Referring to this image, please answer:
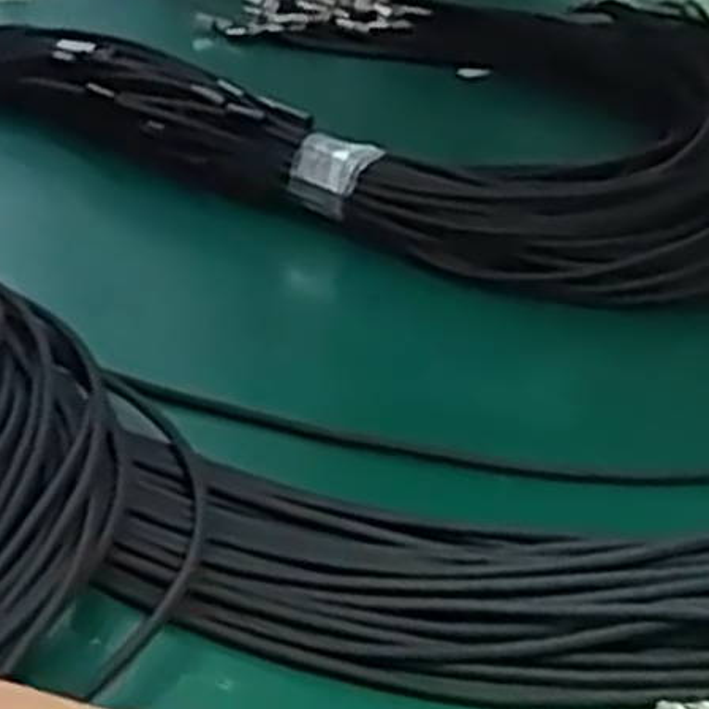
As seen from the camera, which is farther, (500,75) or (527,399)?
(500,75)

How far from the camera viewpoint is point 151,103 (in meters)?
0.56

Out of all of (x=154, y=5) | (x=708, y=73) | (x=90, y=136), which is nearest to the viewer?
(x=90, y=136)

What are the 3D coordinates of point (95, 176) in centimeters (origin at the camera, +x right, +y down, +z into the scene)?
(-12.3, -8.5, 58.7)

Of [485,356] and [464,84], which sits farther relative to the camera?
[464,84]

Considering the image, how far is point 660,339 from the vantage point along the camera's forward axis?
1.711ft

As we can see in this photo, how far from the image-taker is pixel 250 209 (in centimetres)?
55.4

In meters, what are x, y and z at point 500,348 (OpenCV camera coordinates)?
(0.059, -0.002, 0.537)

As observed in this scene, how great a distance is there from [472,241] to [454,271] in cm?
1.5

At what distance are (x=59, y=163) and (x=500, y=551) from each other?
0.33m

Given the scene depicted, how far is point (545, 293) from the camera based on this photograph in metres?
0.51

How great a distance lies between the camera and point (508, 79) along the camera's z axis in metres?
0.72

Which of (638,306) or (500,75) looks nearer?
(638,306)

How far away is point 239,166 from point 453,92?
0.21 meters

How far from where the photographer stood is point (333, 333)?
0.57 m

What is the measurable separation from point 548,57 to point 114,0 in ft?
0.95

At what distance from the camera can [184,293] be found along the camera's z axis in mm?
591

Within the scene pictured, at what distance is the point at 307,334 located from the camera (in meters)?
0.57

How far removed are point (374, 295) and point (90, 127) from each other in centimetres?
16.0

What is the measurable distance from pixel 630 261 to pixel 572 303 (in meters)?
0.03

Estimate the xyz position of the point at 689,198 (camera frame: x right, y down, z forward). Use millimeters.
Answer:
(130, -62, 525)

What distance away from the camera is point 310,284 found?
1.831 feet

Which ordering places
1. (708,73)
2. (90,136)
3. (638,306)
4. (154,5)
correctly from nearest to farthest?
(638,306) < (90,136) < (708,73) < (154,5)
